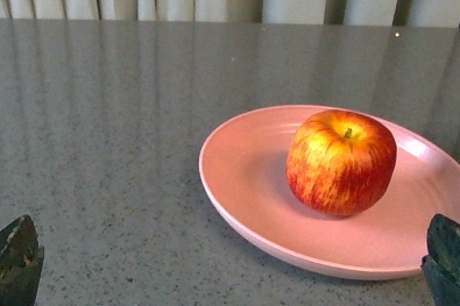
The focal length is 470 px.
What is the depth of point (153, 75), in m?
0.554
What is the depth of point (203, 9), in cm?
72.7
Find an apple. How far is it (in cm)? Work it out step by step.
Position in the image: (342, 161)
Edge pixels: (290, 148), (391, 178)
Span in the image = √((391 − 290)² + (178 − 148)²) = 105 px
Physical span ≈ 6.7 cm
Distance from the camera = focal length × physical span ÷ span in the image = 470 × 6.7 ÷ 105 = 30.0 cm
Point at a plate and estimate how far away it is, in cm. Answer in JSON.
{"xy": [253, 211], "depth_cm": 33.1}
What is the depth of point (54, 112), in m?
0.466
